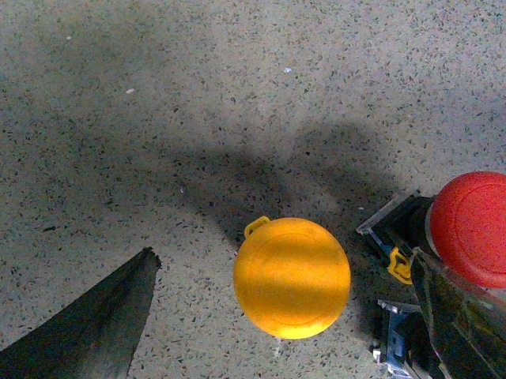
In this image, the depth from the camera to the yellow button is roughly 10.0 centimetres.
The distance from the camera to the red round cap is 10.1 centimetres.
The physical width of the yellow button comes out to 3.8 centimetres.
